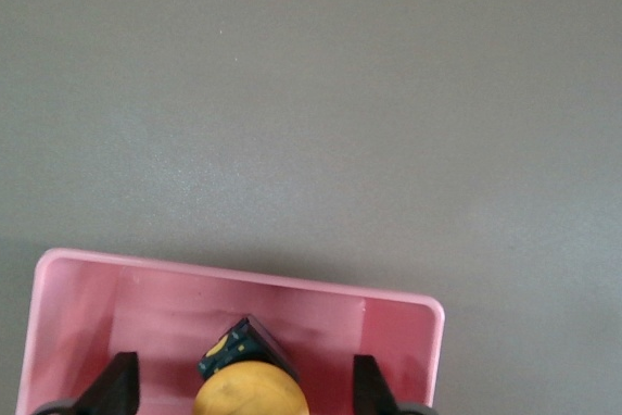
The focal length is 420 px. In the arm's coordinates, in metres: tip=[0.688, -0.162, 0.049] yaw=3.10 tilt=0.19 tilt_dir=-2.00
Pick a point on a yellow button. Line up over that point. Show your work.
Yellow button: at (249, 410)
Where the gripper would land: (249, 369)
Error right in the image ≈ -0.001 m
Error up in the image ≈ -0.004 m
Image right, in the arm's axes = (cos(yaw), sin(yaw)) = (cos(3.10), sin(3.10)) = (-0.999, 0.042)
Image up, in the arm's axes = (-sin(yaw), cos(yaw)) = (-0.042, -0.999)
Move = error right · image right + error up · image up = -0.001 · (-0.999, 0.042) + (-0.004) · (-0.042, -0.999) = (0.001, 0.004) m
New position = tip + move = (0.688, -0.162) + (0.001, 0.004) = (0.689, -0.158) m
Distance to move = √(0.001² + 0.004²) = 0.004 m
Lined up already (within 0.02 m)? 0.004 < 0.02, so yes
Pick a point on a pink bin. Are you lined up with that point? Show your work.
Pink bin: at (99, 304)
Where the gripper would land: (249, 369)
Error right in the image ≈ -0.068 m
Error up in the image ≈ 0.022 m
Image right, in the arm's axes = (cos(yaw), sin(yaw)) = (cos(3.10), sin(3.10)) = (-0.999, 0.042)
Image up, in the arm's axes = (-sin(yaw), cos(yaw)) = (-0.042, -0.999)
Move = error right · image right + error up · image up = -0.068 · (-0.999, 0.042) + 0.022 · (-0.042, -0.999) = (0.067, -0.025) m
New position = tip + move = (0.688, -0.162) + (0.067, -0.025) = (0.755, -0.187) m
Distance to move = √(0.067² + (-0.025)²) = 0.072 m
Lined up (within 0.02 m)? 0.072 ≥ 0.02, so no
